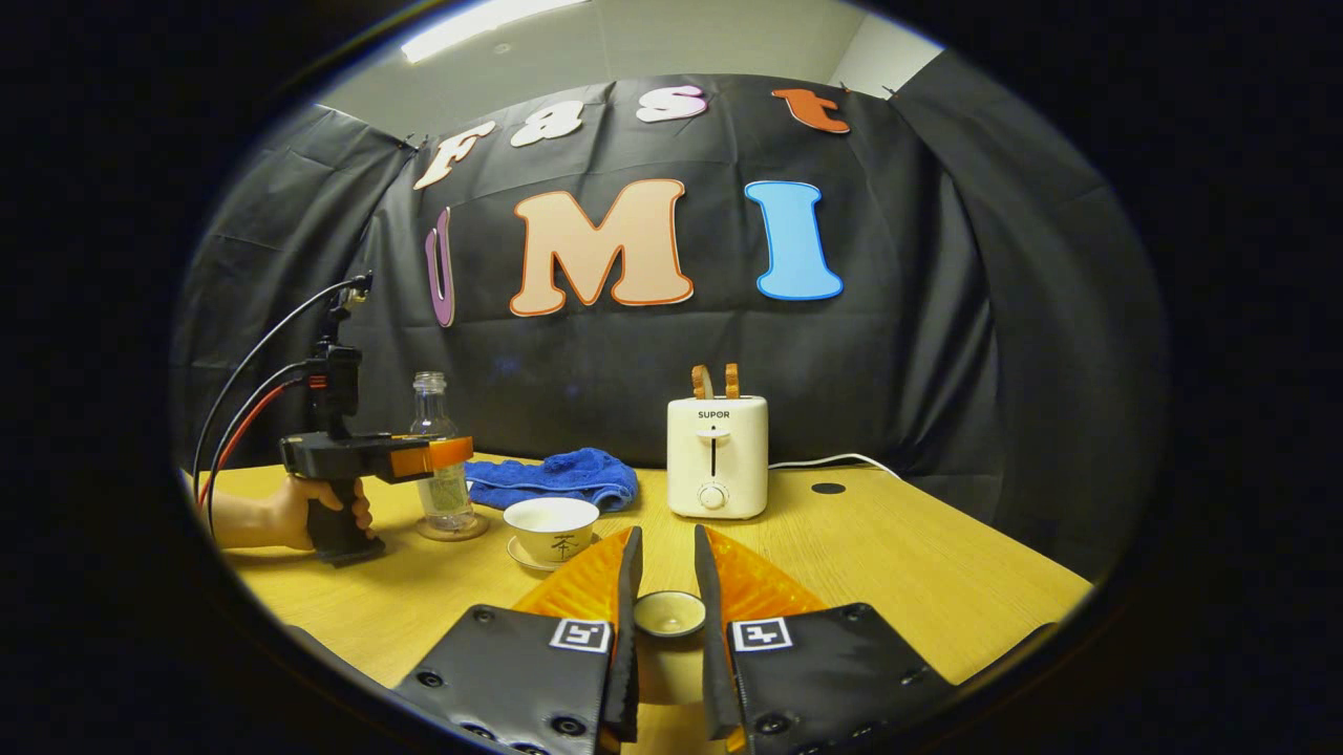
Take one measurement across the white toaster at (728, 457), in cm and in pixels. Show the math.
Real size ~ 12.3 cm
Edges: (667, 457), (767, 457)
Apparent size = 767 - 667 = 100 px
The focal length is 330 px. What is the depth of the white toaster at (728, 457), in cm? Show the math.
Distance from the camera = focal length * real size / apparent size = 330 * 12.3 / 100 = 40.6 cm
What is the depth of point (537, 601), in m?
0.075
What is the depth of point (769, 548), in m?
0.304
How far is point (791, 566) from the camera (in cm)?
26.0
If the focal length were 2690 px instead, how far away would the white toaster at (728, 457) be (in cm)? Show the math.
Distance from the camera = focal length * real size / apparent size = 2690 * 12.3 / 100 = 330.9 cm
